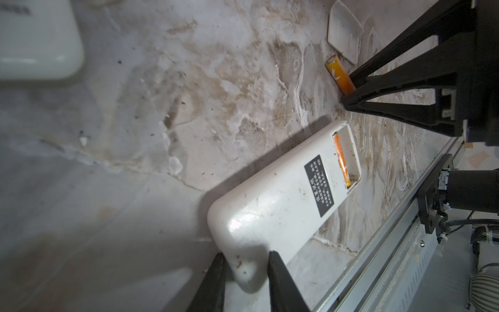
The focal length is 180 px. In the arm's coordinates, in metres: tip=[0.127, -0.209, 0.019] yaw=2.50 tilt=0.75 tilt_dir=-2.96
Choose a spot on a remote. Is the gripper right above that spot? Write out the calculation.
Remote: pixel (269, 205)
Going straight down, the gripper lands at: (244, 265)
Error right in the image ≈ 0.012 m
Error up in the image ≈ 0.029 m
Image right, in the arm's axes = (cos(yaw), sin(yaw)) = (cos(2.50), sin(2.50)) = (-0.801, 0.598)
Image up, in the arm's axes = (-sin(yaw), cos(yaw)) = (-0.598, -0.801)
Move = error right × image right + error up × image up = 0.012 × (-0.801, 0.598) + 0.029 × (-0.598, -0.801) = (-0.027, -0.016) m
Goal = tip + move = (0.127, -0.209) + (-0.027, -0.016) = (0.100, -0.225) m
Distance to move = √((-0.027)² + (-0.016)²) = 0.031 m
Lined up (within 0.02 m)? 0.031 ≥ 0.02, so no
